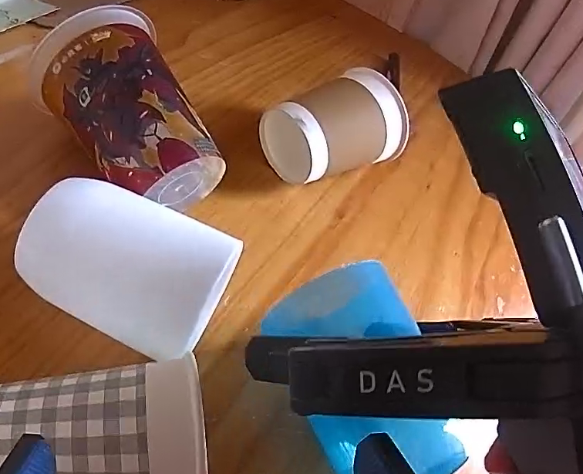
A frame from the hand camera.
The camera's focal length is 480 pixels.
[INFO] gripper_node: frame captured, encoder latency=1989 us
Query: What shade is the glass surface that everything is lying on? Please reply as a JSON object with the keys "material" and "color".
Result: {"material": "wood, not glass", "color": "orange-brown"}
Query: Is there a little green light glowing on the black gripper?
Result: Yes, a green light is on.
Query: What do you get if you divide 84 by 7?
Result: Dividing 84 by 7 gives 12.
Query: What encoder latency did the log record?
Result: The log recorded an encoder latency of 1989 us.
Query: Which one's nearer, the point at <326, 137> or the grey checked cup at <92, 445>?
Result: The grey checked cup at <92, 445>
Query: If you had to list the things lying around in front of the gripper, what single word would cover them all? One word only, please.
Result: Cups
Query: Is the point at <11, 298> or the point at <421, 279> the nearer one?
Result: The point at <11, 298>
